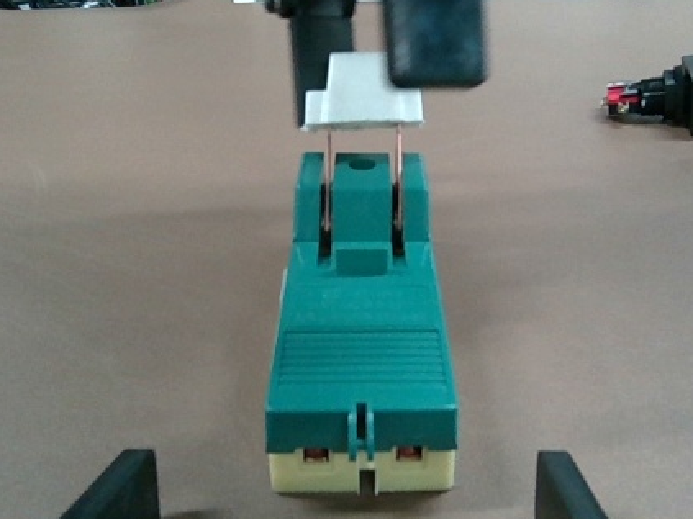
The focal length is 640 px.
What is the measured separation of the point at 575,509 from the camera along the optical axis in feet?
0.396

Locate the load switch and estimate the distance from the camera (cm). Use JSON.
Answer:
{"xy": [359, 341], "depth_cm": 15.9}

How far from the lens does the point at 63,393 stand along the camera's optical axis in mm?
192

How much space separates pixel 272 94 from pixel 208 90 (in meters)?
0.045

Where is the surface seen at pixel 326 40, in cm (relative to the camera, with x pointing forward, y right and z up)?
(21.2, -0.6, 7.3)

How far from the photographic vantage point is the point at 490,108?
386mm

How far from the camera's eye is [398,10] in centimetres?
12.6

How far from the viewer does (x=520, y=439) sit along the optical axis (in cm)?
16.8

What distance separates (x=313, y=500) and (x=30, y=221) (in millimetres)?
197

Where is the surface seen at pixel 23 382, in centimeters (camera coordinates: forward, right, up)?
(19.7, -9.7, -3.7)

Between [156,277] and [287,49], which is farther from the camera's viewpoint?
[287,49]

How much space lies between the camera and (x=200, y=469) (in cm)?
16.6

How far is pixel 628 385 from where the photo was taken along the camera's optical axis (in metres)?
0.183

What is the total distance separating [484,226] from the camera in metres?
0.264

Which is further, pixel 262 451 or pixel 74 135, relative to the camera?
pixel 74 135

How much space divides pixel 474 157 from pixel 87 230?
7.37 inches

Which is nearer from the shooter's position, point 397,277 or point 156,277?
point 397,277

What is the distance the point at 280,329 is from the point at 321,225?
0.046 meters
